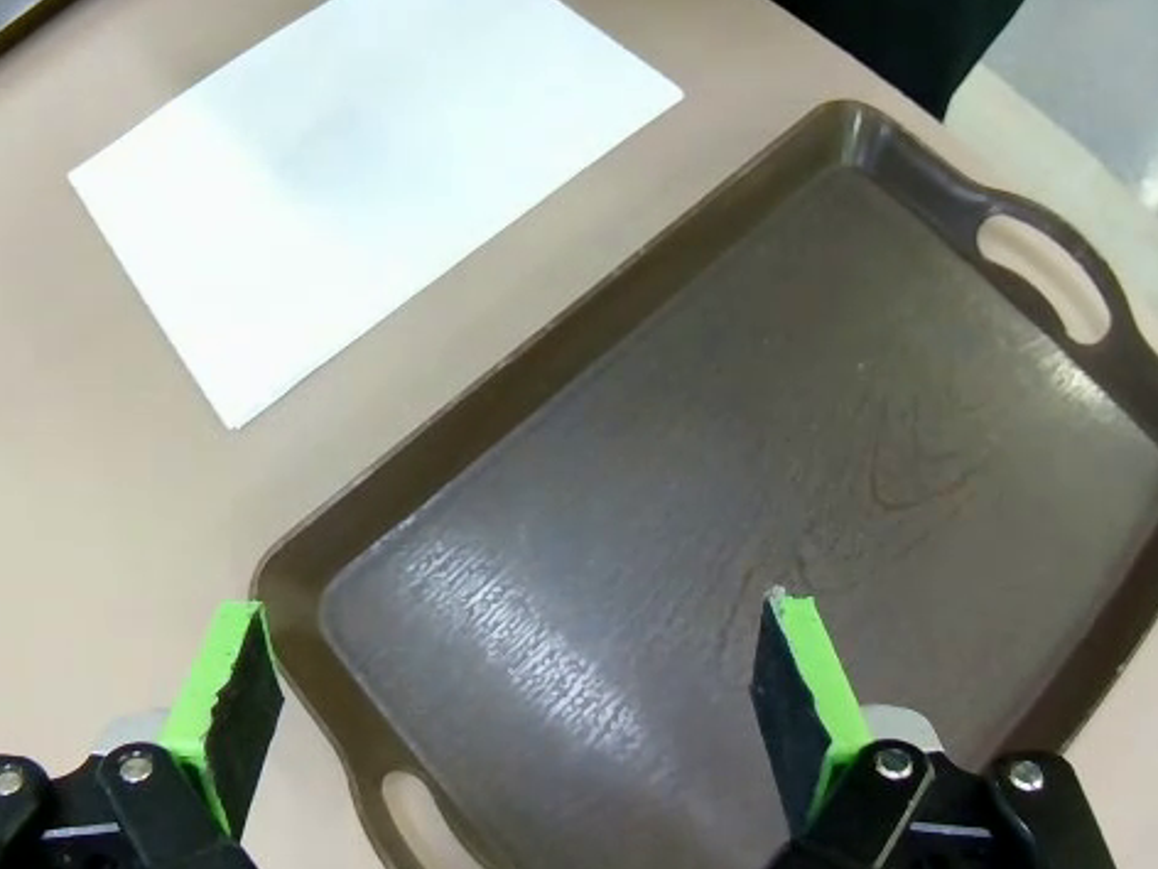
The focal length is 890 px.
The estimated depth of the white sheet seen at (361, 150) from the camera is 494 millimetres.
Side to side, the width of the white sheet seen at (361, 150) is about 302 millimetres.
